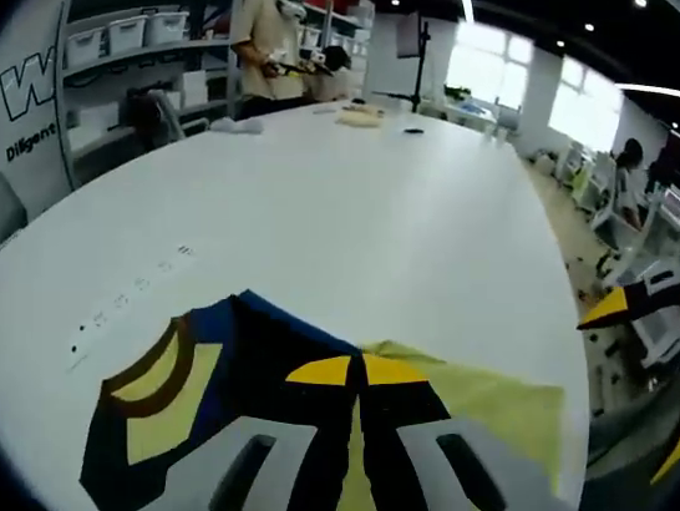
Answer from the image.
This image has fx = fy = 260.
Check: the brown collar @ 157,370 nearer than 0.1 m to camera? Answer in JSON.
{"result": false}

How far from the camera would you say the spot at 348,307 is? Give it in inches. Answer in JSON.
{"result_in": 11.8}

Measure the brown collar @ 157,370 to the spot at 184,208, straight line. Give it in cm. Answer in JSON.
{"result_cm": 31.9}

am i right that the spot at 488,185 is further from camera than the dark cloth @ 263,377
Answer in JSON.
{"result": true}

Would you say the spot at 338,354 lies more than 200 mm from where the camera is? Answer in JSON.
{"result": true}

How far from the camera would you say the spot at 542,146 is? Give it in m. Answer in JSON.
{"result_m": 4.011}

